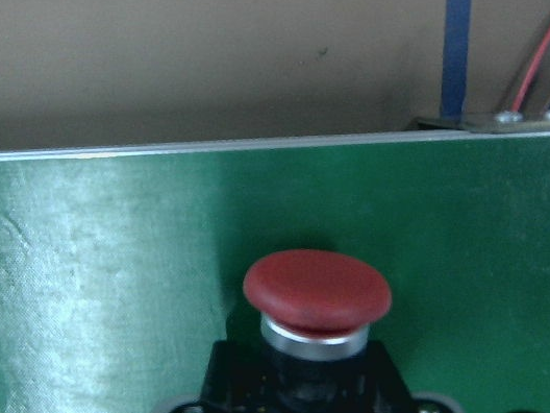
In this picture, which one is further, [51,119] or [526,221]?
[51,119]

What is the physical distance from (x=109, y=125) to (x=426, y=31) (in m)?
0.142

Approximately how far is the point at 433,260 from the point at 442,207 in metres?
0.017

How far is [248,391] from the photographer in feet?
0.460

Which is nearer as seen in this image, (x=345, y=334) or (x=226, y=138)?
(x=345, y=334)

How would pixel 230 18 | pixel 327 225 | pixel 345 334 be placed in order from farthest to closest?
1. pixel 230 18
2. pixel 327 225
3. pixel 345 334

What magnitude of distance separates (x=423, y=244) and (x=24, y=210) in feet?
0.414

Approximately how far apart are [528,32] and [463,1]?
0.031m

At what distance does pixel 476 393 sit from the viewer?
0.537 feet

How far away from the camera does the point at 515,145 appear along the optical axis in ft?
0.473

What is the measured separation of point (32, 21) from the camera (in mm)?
204

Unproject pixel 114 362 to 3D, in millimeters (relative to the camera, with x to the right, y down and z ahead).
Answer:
(-54, 53, 163)

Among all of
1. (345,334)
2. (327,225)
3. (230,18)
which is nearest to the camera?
(345,334)

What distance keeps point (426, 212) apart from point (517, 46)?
0.103 meters

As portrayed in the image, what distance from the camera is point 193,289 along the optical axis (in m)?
0.157

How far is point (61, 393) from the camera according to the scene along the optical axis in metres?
0.166

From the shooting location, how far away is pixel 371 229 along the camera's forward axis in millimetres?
152

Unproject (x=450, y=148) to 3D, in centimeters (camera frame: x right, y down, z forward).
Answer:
(5.2, -1.7, 14.5)

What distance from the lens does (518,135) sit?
143 mm

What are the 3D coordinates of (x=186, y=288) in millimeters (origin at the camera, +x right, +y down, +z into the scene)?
(-29, 27, 157)

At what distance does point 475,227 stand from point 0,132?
0.200 m

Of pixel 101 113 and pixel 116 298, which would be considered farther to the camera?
pixel 101 113

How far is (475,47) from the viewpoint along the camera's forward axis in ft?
0.669
